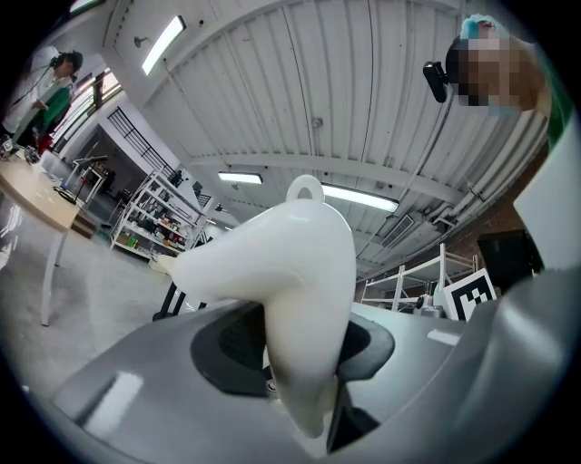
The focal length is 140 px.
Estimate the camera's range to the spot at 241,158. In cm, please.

233 centimeters

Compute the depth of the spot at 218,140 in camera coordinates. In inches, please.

87 inches

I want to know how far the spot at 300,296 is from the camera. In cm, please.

7 centimeters

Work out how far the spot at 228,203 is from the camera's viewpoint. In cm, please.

469 centimeters

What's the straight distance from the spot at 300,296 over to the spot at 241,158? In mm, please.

2811 millimeters

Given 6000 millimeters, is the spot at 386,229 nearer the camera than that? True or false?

True

